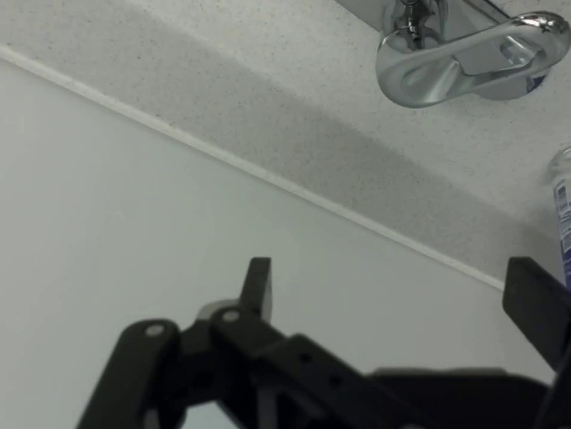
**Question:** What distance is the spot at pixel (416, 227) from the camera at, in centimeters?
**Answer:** 43.1 centimeters

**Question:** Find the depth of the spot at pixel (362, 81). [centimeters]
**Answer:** 39.0 centimeters

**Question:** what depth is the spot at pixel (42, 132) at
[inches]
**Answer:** 12.5 inches

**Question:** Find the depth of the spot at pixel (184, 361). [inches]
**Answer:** 4.3 inches

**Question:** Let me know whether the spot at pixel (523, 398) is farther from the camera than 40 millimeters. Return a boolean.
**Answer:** true

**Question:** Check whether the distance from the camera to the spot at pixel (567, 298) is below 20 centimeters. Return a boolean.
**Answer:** true

